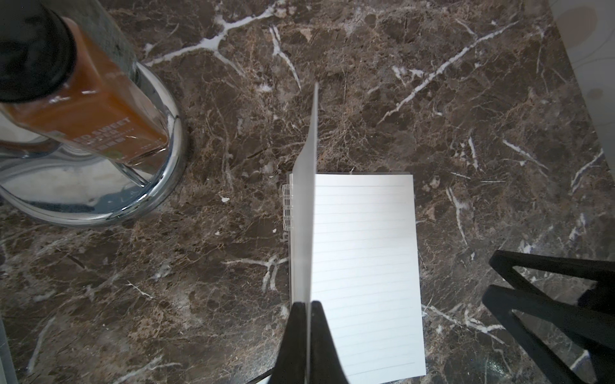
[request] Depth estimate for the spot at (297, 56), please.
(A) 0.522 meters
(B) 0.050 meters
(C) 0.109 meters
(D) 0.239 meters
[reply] D
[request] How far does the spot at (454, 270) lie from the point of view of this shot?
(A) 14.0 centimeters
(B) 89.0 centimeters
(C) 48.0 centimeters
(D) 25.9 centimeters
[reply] D
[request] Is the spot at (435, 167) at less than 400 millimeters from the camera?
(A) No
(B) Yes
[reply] B
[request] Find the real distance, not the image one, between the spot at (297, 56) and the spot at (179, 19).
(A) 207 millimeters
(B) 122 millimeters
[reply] B
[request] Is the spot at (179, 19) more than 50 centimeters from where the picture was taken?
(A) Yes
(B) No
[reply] B
